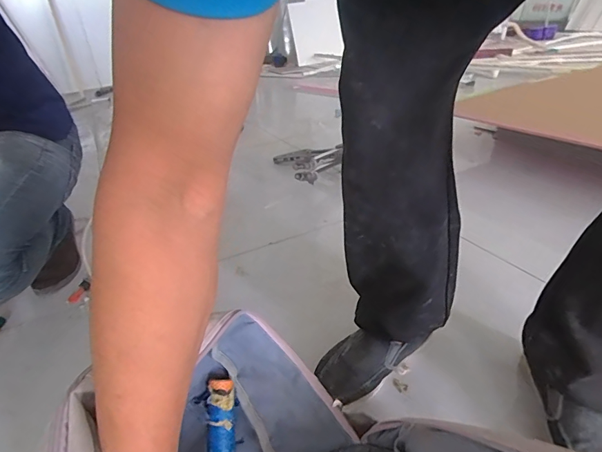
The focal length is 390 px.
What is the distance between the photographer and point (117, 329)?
21.2 cm

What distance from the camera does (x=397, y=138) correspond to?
406 mm

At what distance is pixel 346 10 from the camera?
14.99 inches

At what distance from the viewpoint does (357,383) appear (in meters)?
0.57

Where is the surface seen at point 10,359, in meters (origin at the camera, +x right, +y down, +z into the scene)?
(-0.524, 0.240, 0.651)

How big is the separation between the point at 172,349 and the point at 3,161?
572 millimetres

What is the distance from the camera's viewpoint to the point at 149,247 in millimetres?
210

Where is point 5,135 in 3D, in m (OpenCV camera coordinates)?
(-0.520, -0.160, 0.635)

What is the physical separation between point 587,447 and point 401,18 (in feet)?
1.70

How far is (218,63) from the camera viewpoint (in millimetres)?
180

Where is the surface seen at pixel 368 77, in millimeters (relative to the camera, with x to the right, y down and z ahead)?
(61, -138, 366)

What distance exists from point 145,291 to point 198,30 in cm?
13.7

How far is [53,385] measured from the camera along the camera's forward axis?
2.044 ft

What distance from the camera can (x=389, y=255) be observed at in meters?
0.50

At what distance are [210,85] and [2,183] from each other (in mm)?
559

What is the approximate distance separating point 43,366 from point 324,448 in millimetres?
563

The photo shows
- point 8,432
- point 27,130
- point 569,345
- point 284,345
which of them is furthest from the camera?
point 27,130

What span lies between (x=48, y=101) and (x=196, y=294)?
28.94 inches

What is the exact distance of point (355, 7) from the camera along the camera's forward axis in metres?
0.38

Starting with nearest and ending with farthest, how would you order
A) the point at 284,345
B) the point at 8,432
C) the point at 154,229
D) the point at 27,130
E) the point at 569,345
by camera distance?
the point at 154,229, the point at 284,345, the point at 569,345, the point at 8,432, the point at 27,130

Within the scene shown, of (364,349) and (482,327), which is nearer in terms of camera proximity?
(364,349)

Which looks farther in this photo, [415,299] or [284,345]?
[415,299]

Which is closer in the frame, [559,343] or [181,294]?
[181,294]
